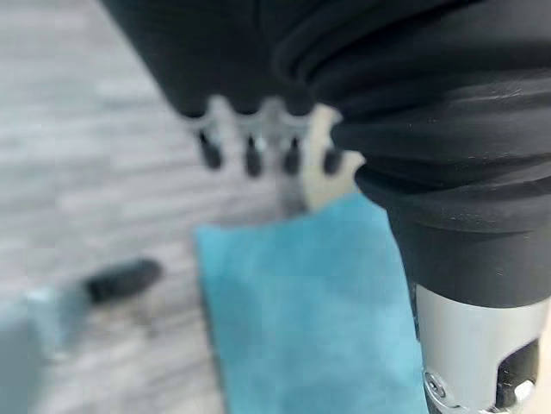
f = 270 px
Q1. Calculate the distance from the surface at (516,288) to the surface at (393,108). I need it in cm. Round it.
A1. 6 cm

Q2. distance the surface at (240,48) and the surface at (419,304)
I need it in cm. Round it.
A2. 10 cm

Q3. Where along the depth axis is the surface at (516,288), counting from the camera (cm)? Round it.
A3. 7 cm

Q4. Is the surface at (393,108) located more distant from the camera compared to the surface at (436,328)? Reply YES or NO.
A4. NO

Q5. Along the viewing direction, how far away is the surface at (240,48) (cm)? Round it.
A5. 8 cm

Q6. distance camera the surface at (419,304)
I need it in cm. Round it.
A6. 10 cm

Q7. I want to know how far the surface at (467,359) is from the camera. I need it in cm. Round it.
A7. 10 cm

